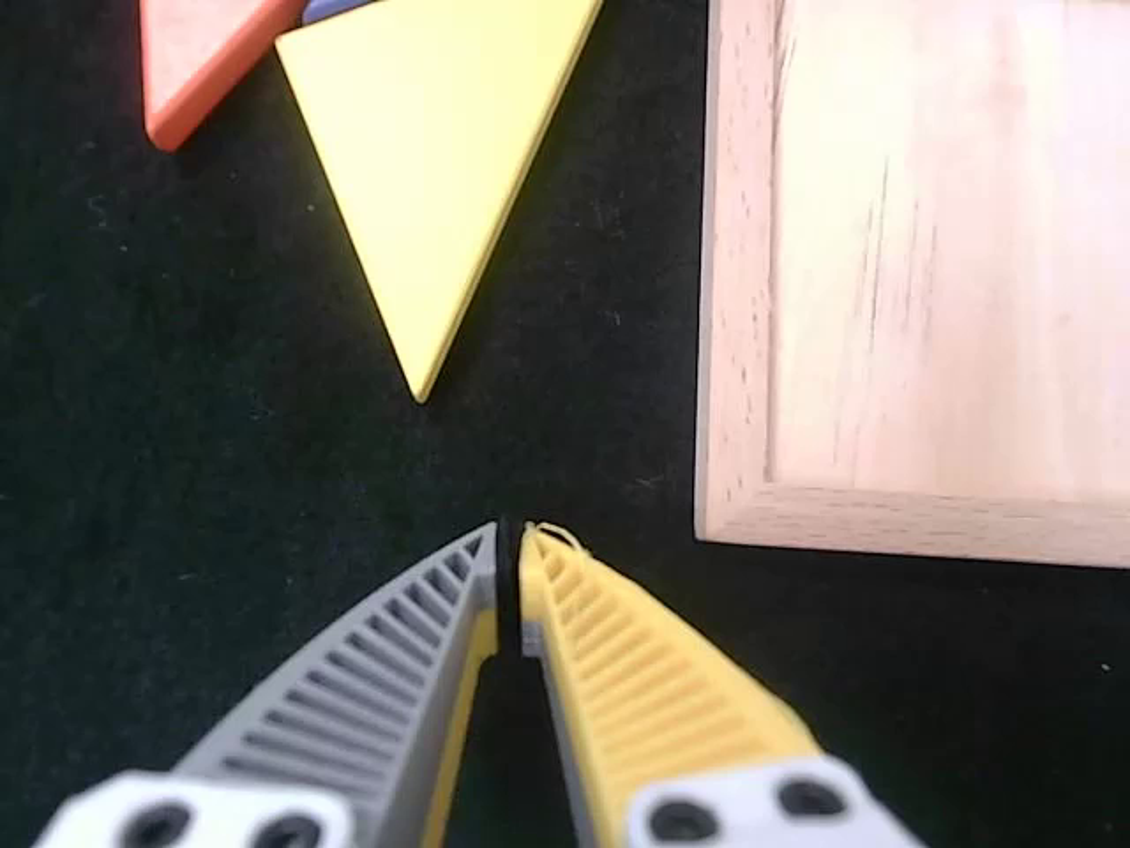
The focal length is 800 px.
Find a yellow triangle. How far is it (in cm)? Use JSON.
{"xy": [444, 149], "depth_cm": 14.2}
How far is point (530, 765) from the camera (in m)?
0.13
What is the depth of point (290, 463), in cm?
13.8
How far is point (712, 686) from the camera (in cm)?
9.1
